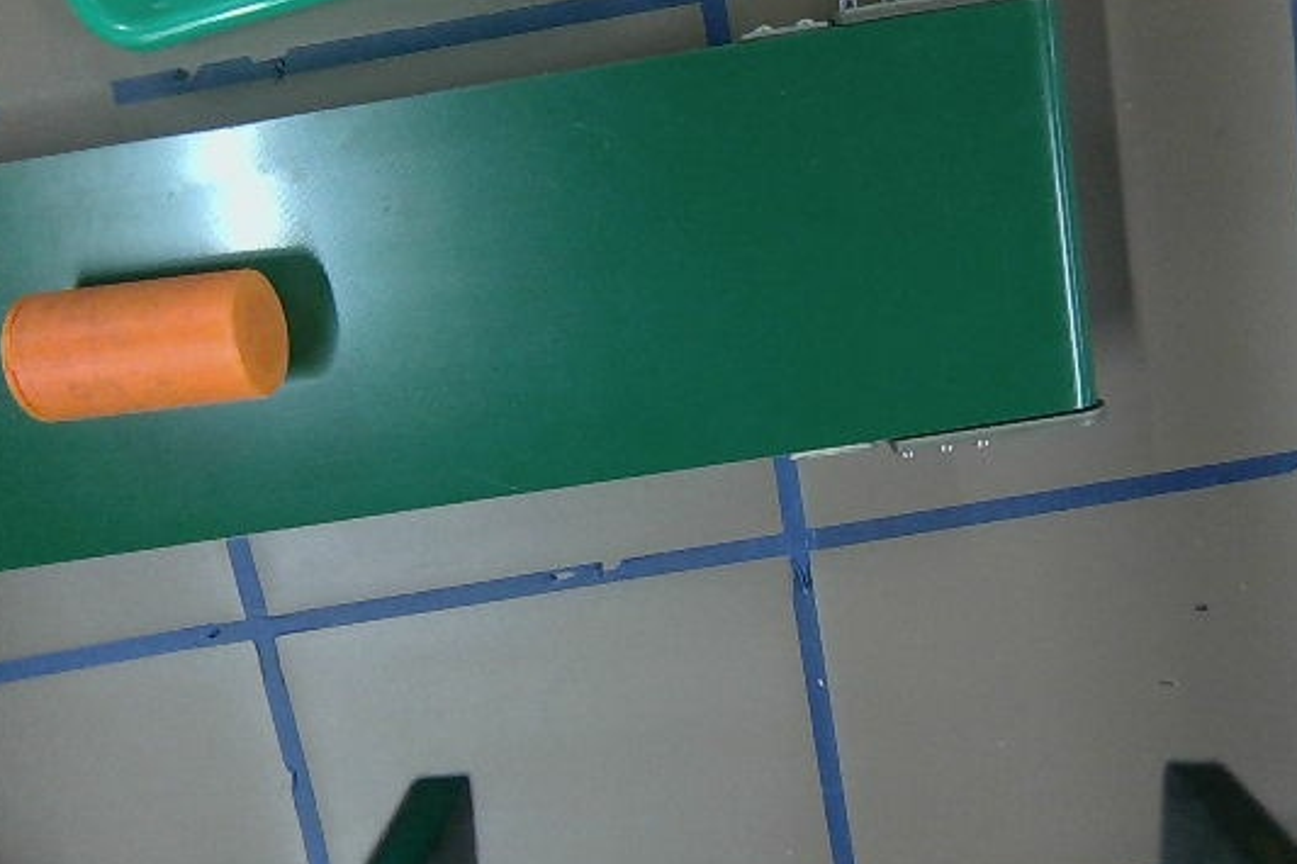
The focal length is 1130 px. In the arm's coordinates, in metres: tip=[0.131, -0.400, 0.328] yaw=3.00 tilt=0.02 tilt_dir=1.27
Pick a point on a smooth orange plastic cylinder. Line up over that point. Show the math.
Smooth orange plastic cylinder: at (195, 339)
Going straight down, the gripper lands at: (764, 451)
Gap right in the image: about -0.192 m
Gap up in the image: about 0.048 m
Image right, in the arm's axes = (cos(yaw), sin(yaw)) = (cos(3.00), sin(3.00)) = (-0.990, 0.141)
Image up, in the arm's axes = (-sin(yaw), cos(yaw)) = (-0.141, -0.990)
Move = gap right * image right + gap up * image up = -0.192 * (-0.990, 0.141) + 0.048 * (-0.141, -0.990) = (0.183, -0.075) m
Target = tip + move = (0.131, -0.400) + (0.183, -0.075) = (0.314, -0.475) m
Length of the move = sqrt(0.183^2 + (-0.075)^2) = 0.198 m
Lined up before the move (within 0.02 m)? 0.198 >= 0.02, so no
